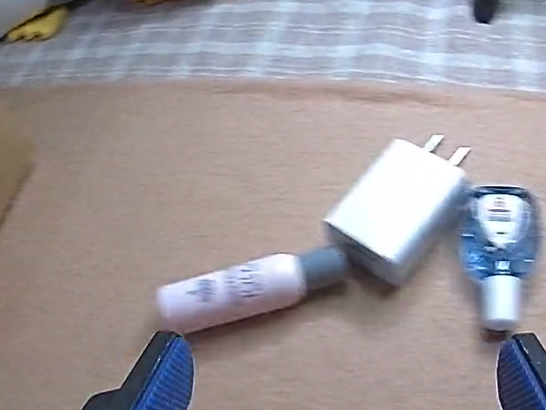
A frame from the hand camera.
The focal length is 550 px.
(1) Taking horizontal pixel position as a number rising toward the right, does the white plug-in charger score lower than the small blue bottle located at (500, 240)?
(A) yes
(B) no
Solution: (A)
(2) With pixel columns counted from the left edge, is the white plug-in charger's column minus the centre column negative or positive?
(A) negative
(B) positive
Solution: (B)
